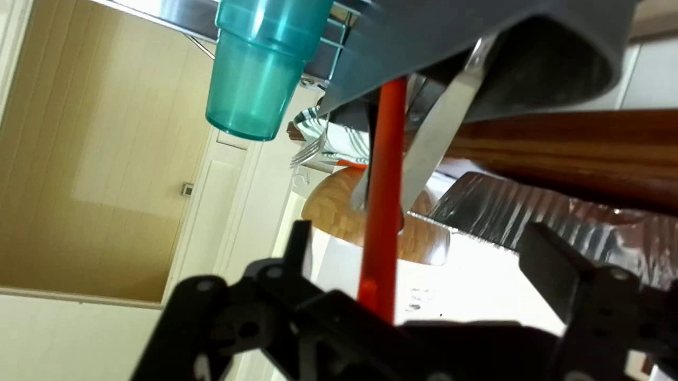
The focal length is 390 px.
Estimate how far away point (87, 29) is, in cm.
265.8
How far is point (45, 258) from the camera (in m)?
2.669
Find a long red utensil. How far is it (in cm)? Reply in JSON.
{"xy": [380, 253], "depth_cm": 13.6}
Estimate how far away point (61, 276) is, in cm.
271.4
